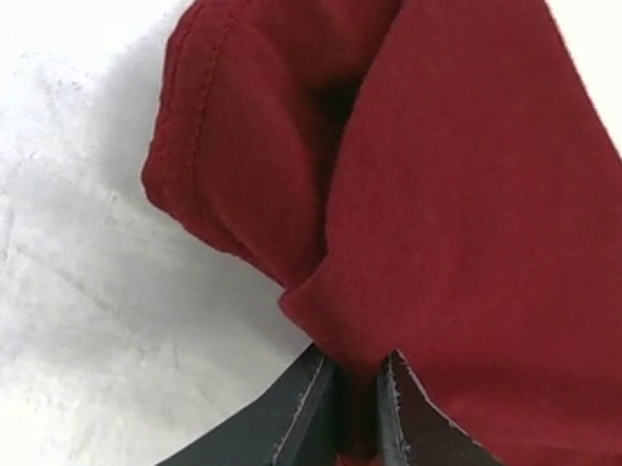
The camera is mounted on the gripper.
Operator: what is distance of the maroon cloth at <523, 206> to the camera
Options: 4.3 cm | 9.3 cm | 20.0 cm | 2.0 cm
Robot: 20.0 cm
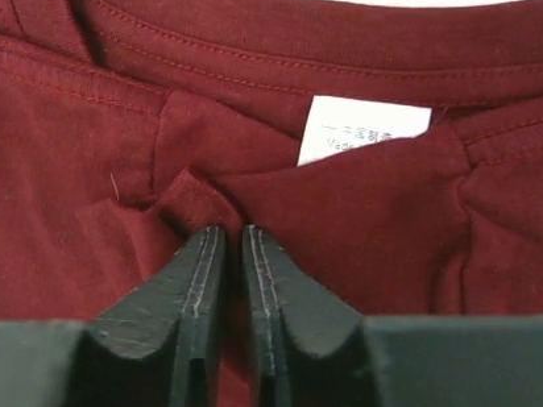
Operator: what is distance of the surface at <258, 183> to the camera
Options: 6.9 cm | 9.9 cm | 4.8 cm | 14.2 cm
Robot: 14.2 cm
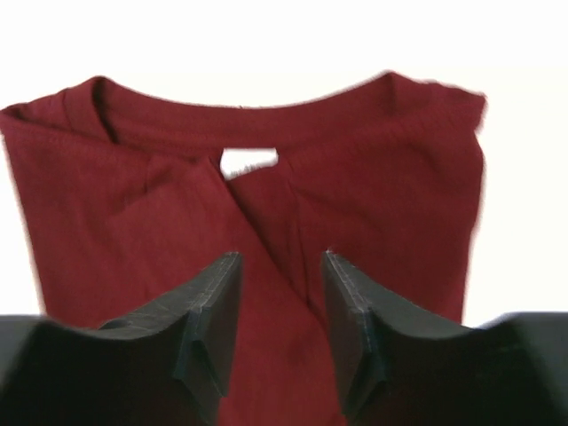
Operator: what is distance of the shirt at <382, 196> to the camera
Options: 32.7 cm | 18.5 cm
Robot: 18.5 cm
